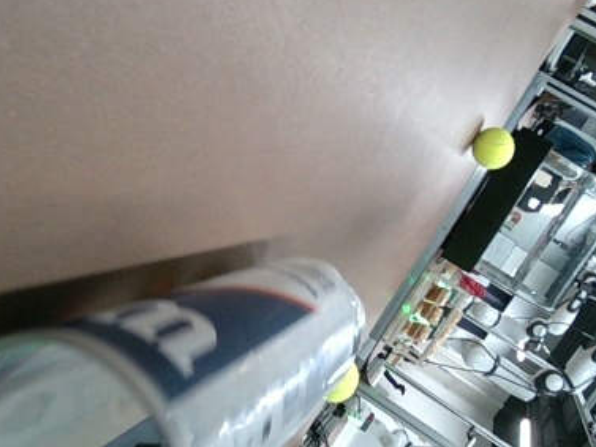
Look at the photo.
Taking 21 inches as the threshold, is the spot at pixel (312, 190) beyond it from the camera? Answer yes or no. No
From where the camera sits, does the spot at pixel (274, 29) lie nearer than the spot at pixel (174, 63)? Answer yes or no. No
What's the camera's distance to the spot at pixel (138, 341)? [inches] Roughly 6.5 inches
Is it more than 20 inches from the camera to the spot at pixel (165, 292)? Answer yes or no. No
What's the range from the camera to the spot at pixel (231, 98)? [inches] Roughly 8.1 inches
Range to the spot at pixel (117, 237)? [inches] Roughly 7.5 inches
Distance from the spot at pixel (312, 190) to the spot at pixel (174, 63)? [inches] Roughly 7.1 inches
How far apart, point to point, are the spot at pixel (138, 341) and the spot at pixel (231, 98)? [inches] Roughly 3.4 inches
